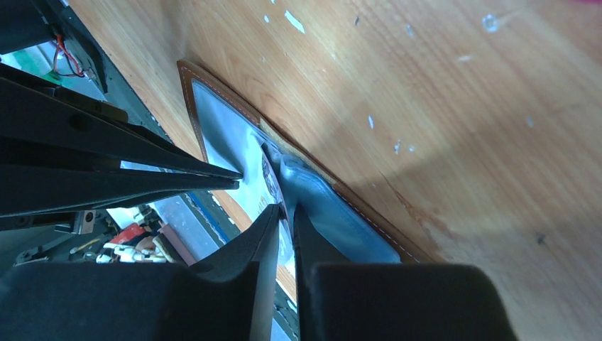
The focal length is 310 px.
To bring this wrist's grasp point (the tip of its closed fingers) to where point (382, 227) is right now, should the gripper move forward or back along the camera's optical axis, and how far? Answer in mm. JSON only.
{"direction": "back", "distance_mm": 32}

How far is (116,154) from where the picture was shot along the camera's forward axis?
138mm

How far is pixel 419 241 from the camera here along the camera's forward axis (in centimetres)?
10.6

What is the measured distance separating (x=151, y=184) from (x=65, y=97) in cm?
6.3

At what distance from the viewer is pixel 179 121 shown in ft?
0.75

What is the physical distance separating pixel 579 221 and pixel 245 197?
0.16 m

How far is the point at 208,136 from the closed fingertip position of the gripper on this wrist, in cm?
7.3

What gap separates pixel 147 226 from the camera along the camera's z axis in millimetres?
1012

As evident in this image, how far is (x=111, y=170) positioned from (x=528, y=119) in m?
0.16

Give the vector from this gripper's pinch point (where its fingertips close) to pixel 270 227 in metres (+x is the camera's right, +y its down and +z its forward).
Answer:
(-0.004, 0.002, -0.037)

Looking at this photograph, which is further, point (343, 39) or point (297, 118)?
point (297, 118)

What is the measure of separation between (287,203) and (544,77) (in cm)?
10.8

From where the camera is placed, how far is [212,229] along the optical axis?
13.33 inches

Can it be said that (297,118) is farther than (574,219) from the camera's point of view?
Yes

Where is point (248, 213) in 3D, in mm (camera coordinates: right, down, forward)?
(-34, 30, 208)

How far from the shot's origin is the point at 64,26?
0.987 ft

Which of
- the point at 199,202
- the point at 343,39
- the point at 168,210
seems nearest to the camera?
the point at 343,39

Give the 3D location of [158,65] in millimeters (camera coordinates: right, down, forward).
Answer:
(-90, -67, 197)

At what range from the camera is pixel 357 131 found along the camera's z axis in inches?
3.87

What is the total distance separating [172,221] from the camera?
608 mm

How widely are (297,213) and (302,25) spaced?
2.78 inches

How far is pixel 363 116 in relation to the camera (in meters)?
0.09

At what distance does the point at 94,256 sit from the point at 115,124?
3.149ft

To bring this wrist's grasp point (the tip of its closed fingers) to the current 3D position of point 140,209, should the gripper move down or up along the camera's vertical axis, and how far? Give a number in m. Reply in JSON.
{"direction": "down", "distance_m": 0.095}

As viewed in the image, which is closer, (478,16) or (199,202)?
(478,16)

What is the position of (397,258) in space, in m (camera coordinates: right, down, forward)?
(0.038, 0.034, 0.117)

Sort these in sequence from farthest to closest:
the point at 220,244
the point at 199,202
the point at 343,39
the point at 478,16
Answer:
the point at 220,244, the point at 199,202, the point at 343,39, the point at 478,16
